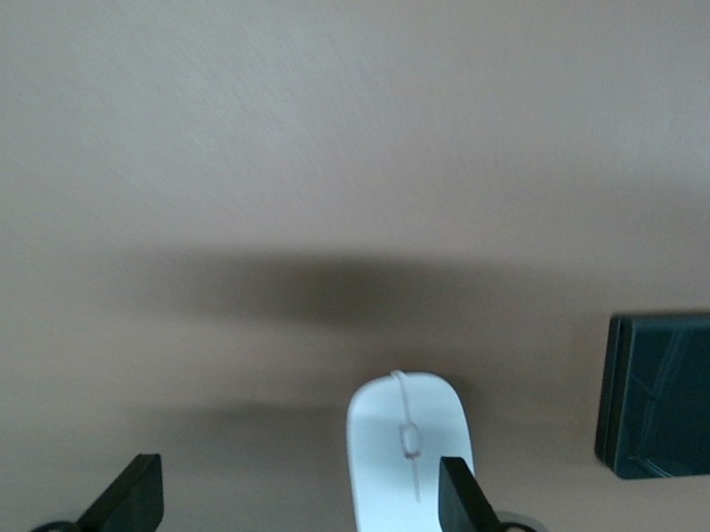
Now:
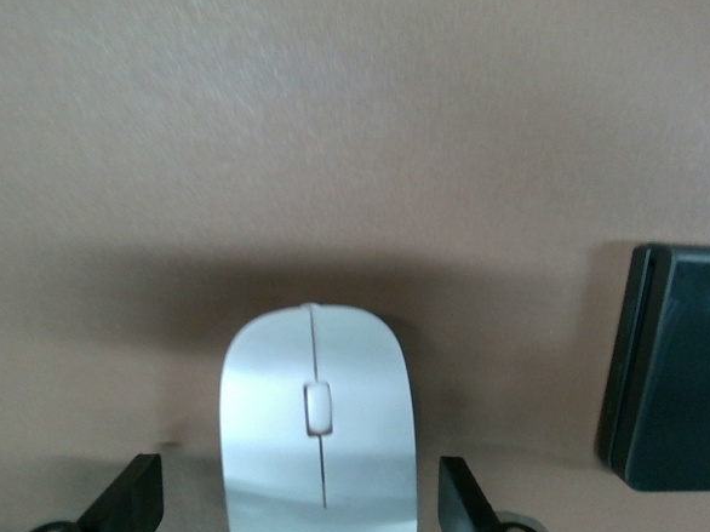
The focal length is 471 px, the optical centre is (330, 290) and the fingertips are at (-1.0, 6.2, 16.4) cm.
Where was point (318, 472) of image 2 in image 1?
[412, 479]
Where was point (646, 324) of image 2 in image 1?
[620, 373]
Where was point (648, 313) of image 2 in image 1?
[621, 366]
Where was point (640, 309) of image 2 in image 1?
[616, 362]
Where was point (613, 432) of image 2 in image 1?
[605, 441]
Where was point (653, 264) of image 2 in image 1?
[622, 331]
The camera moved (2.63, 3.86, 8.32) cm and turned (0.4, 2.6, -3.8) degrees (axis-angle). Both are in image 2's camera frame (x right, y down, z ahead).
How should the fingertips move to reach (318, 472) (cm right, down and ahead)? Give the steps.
Same point in image 1: (412, 479)
Lens distortion: small
Without the rotation = (412, 479) rotated by (-0.4, -2.6, 3.8) degrees = (378, 486)
Shift in x = 378 - 318 = 60 px
Pixels from centre = 378 - 330 = 48 px
Depth = (focal length × move right - pixels from centre × move ahead) / shift = (471 × 2.63 - 48 × 8.32) / 60 = (1238.73 - 399.36) / 60 = 839.37 / 60 = 14.0 cm
Right of the camera = (x - centre x) × depth / focal length = (318 - 330) × 14.0 / 471 = -0.4 cm
Down from the camera = (y - centre y) × depth / focal length = (472 - 290) × 14.0 / 471 = 5.4 cm
From the fingertips = (right, down, depth) - fingertips = (-0.4, 5.4, 14.0) - (-1.0, 6.2, 16.4) = (0.6, -0.8, -2.4) cm
Is that point where the fingertips would close? yes
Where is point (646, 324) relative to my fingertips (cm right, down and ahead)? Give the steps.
Same point in image 1: (620, 373)
Lens distortion: small
Without the rotation = (620, 373) rotated by (-0.4, -2.6, 3.8) degrees = (586, 392)
Shift in y = 392 - 324 = 68 px
Pixels from centre = 392 - 290 = 102 px
Depth = (focal length × move down - pixels from centre × move ahead) / shift = (471 × 3.86 - 102 × 8.32) / 68 = (1818.06 - 848.64) / 68 = 969.42 / 68 = 14.3 cm
Right of the camera = (x - centre x) × depth / focal length = (646 - 330) × 14.3 / 471 = 9.6 cm
Down from the camera = (y - centre y) × depth / focal length = (324 - 290) × 14.3 / 471 = 1.0 cm
From the fingertips = (right, down, depth) - fingertips = (9.6, 1.0, 14.3) - (-1.0, 6.2, 16.4) = (10.6, -5.2, -2.1) cm
Is that point where the fingertips would close? no
